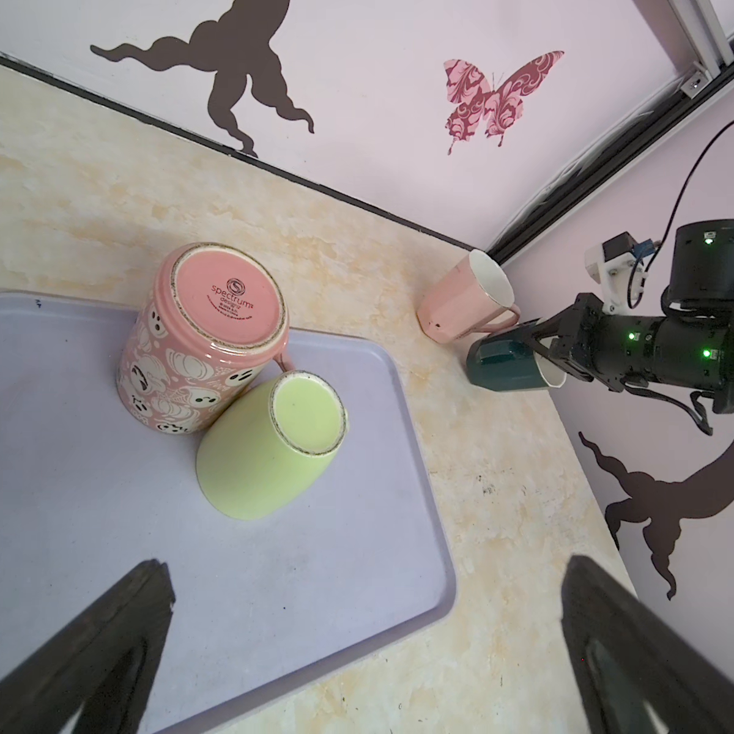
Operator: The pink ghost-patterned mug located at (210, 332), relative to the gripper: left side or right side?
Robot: left
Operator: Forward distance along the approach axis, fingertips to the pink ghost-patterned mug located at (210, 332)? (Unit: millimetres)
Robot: 153 millimetres
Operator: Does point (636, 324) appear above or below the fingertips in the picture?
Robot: above
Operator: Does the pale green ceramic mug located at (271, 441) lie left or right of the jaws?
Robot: left
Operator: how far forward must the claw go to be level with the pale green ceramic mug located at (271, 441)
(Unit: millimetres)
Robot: 137 millimetres
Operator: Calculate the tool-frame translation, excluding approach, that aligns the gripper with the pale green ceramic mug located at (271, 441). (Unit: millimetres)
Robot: left 54 millimetres; down 70 millimetres
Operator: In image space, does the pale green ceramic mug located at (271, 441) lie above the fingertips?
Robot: yes
